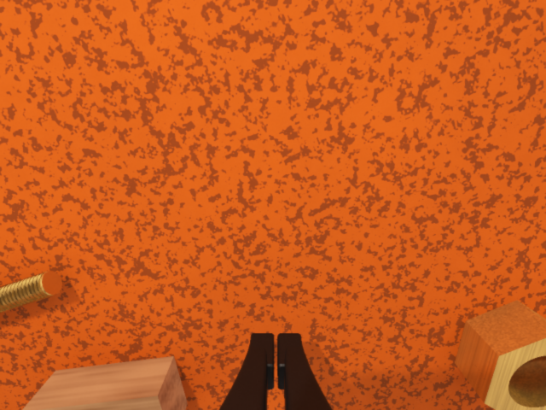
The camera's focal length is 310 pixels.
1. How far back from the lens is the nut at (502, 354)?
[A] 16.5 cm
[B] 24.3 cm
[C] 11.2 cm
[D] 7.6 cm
C
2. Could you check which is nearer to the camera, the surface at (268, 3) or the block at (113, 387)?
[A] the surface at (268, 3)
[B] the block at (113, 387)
A
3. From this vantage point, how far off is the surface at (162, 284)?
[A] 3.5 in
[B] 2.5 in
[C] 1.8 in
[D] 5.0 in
D
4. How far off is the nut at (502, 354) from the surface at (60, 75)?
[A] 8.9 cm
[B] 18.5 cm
B
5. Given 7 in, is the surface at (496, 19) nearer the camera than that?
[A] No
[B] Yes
B
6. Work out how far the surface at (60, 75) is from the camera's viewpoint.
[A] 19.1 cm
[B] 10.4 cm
B
